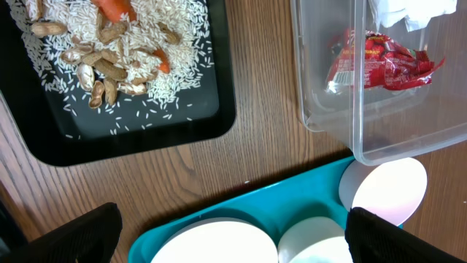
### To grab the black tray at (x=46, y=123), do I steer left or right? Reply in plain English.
For alignment with the black tray at (x=46, y=123), the direction of travel is left.

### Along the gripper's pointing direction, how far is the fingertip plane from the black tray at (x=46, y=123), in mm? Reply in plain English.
Only counting the approach direction, the black tray at (x=46, y=123) is forward of the fingertip plane by 136 millimetres.

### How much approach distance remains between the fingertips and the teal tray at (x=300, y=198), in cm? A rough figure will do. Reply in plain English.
Counting only the direction the gripper points, the teal tray at (x=300, y=198) is ahead of the jaw tips by 20 centimetres.

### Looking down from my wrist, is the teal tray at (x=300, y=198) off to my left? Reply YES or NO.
NO.

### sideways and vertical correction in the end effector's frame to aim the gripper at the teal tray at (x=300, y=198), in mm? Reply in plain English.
The sideways and vertical offset from the gripper's axis to the teal tray at (x=300, y=198) is 96 millimetres to the right and 165 millimetres down.

